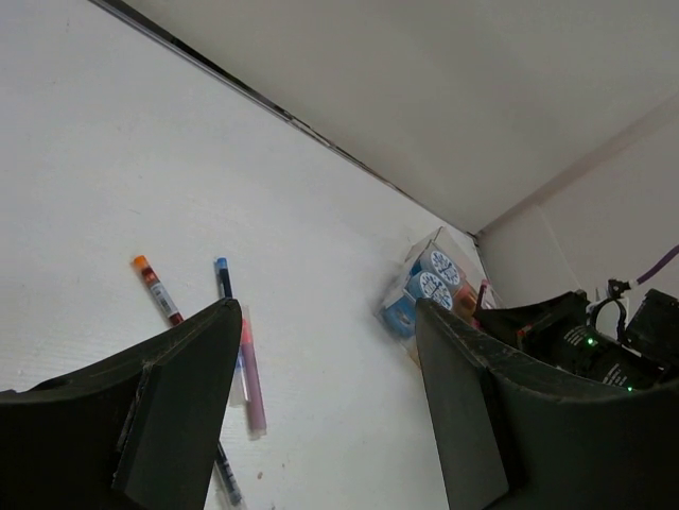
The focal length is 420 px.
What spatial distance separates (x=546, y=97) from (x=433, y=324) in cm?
75.7

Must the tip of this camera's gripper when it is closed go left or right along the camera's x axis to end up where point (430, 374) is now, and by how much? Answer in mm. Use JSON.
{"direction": "right", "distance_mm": 31}

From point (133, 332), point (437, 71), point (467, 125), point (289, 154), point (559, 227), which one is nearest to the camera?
point (133, 332)

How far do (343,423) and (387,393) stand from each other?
87mm

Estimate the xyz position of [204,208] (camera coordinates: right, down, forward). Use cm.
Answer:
(-14.4, -5.4, 43.2)

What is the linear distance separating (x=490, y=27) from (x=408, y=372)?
514mm

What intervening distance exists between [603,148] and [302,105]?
0.613 metres

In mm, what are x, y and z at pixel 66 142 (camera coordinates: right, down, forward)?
(-242, -103, 360)

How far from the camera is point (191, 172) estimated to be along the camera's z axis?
1.466ft

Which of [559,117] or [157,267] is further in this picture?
[559,117]

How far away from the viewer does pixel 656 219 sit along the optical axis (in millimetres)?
739

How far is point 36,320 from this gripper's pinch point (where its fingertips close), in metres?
0.237

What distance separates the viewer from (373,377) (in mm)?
480

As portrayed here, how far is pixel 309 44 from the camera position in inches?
23.59

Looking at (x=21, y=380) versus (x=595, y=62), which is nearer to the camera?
(x=21, y=380)

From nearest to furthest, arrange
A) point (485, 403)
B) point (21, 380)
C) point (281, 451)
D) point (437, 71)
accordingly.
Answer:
1. point (485, 403)
2. point (21, 380)
3. point (281, 451)
4. point (437, 71)

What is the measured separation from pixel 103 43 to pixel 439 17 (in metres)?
0.441

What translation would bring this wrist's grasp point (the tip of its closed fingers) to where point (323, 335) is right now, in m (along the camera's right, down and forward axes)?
(-0.015, 0.065, 0.308)

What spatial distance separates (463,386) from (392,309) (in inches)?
17.80

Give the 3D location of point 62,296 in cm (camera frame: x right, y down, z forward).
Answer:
(-20.0, 2.6, 29.3)

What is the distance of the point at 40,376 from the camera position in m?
0.261

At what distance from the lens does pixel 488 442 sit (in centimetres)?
7.4

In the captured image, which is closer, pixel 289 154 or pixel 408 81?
pixel 289 154

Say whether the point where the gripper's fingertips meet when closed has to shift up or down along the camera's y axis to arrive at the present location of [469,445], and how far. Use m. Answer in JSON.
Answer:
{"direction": "down", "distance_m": 0.022}

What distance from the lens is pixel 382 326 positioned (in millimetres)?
544

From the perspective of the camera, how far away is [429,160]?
81.0 centimetres

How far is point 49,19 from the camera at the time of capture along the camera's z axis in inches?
16.56
